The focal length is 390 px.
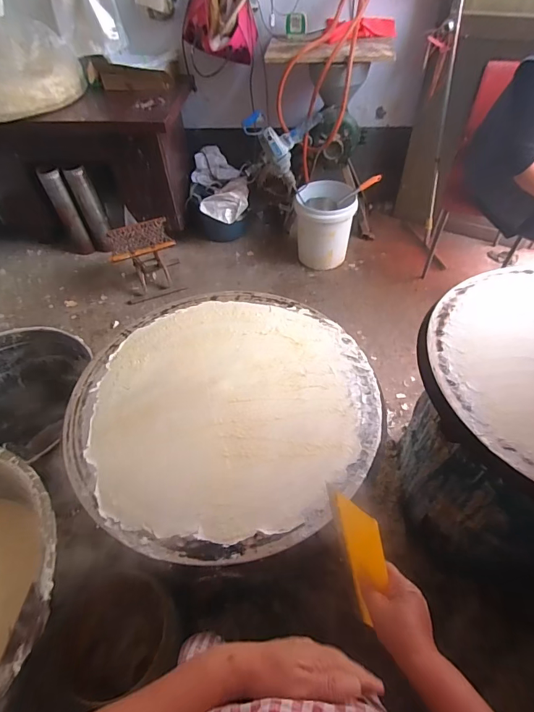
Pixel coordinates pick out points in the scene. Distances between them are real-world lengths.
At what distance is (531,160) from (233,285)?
4.573ft

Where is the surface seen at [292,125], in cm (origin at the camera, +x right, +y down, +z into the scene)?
(12.1, -111.5, 186.1)

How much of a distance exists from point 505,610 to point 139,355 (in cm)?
121.6

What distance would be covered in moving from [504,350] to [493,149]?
3.878ft

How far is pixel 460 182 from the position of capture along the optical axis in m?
2.065

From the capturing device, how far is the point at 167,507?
65.4 centimetres

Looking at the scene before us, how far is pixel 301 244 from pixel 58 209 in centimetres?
130.0

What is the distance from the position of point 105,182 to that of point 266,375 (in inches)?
70.55

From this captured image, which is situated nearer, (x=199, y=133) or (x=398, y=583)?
(x=398, y=583)

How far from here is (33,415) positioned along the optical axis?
1428 mm

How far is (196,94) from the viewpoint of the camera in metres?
2.060

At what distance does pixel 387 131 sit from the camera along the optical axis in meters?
2.189

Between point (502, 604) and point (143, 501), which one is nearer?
point (143, 501)

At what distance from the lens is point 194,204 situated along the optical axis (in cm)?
215.8

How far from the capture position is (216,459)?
27.20 inches

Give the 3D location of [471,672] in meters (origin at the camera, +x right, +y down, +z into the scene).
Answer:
(0.564, 0.874, 1.063)

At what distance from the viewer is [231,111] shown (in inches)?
82.59

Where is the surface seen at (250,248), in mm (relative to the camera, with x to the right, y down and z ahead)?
(-102, -646, 2308)

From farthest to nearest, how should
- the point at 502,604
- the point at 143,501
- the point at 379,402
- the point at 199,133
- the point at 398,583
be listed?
the point at 199,133 → the point at 502,604 → the point at 379,402 → the point at 143,501 → the point at 398,583

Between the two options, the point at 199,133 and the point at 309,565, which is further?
the point at 199,133

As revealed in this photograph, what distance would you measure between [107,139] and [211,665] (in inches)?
83.86

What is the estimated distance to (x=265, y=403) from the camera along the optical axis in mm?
768

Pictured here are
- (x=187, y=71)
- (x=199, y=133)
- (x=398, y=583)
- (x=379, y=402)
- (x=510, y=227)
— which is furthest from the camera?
(x=199, y=133)
